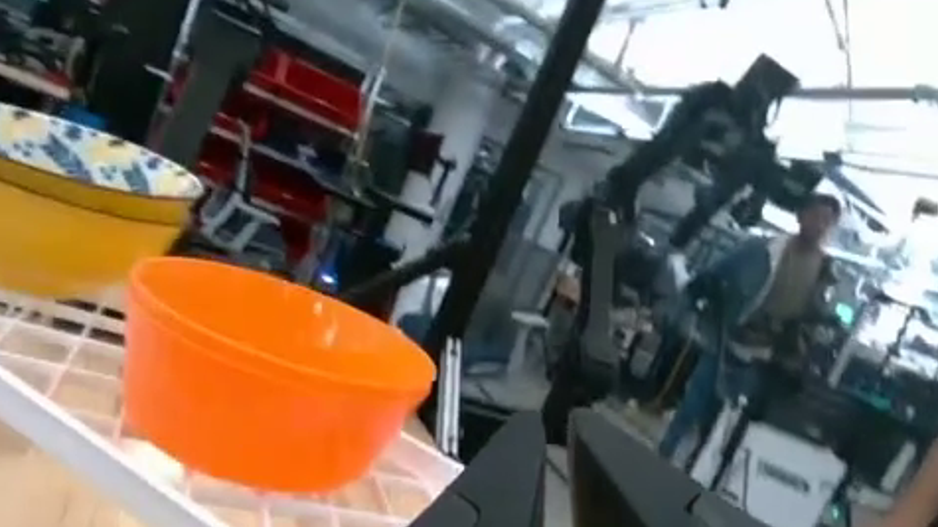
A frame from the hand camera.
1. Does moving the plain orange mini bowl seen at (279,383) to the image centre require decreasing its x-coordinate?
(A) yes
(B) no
B
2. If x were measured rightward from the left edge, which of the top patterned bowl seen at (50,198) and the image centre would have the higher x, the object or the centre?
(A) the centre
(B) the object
A
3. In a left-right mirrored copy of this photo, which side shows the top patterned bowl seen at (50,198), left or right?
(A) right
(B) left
A
